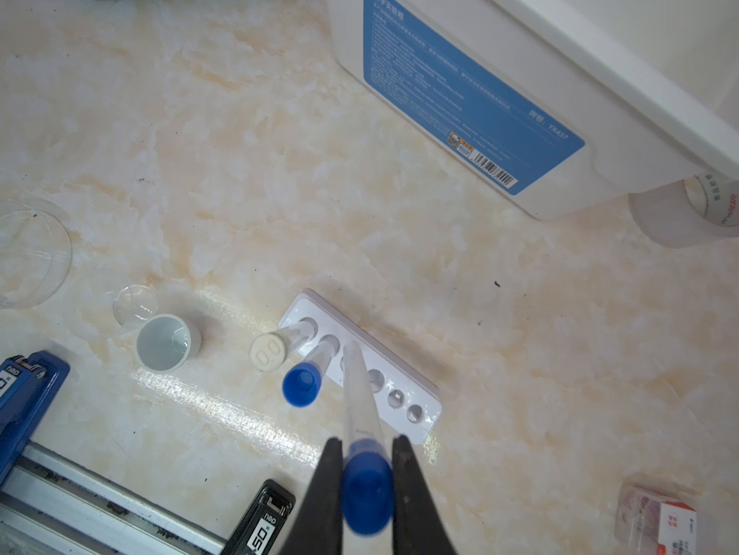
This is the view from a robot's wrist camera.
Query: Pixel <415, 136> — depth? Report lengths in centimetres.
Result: 32.1
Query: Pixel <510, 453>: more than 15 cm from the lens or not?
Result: yes
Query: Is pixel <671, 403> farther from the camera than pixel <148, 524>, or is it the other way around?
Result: pixel <671, 403>
